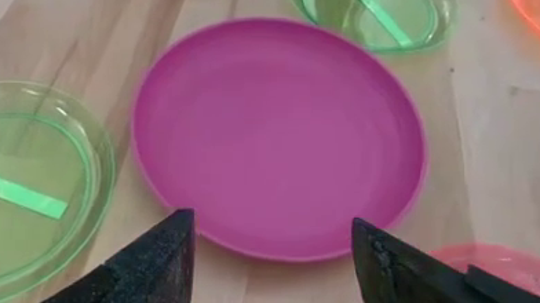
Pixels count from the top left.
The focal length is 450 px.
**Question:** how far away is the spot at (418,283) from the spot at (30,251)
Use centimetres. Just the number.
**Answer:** 24.1

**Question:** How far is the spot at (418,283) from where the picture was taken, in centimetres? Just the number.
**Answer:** 7.7

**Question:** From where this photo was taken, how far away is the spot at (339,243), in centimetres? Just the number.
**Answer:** 26.7

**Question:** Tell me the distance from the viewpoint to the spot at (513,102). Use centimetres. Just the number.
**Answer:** 37.3

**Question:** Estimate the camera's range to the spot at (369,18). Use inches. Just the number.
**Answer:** 15.9

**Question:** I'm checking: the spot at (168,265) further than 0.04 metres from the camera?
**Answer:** Yes.

